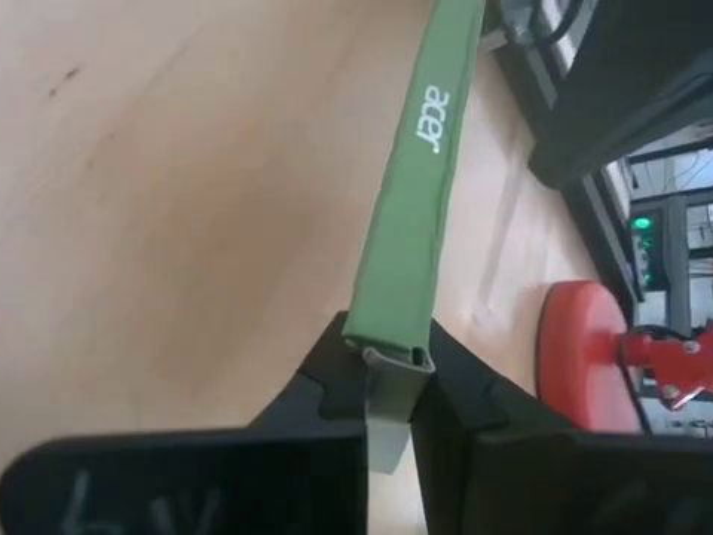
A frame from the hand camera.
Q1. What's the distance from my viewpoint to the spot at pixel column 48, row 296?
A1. Somewhere near 10.4 cm.

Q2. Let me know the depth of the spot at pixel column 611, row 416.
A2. That's 33.3 cm.

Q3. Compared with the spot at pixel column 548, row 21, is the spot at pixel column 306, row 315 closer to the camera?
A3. yes

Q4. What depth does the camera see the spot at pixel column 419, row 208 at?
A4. About 9.1 cm from the camera.

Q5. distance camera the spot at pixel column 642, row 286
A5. That's 49.3 cm.

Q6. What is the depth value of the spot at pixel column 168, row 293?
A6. Somewhere near 12.7 cm.

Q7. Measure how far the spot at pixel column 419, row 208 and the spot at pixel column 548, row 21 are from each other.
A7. I get 33.9 cm.

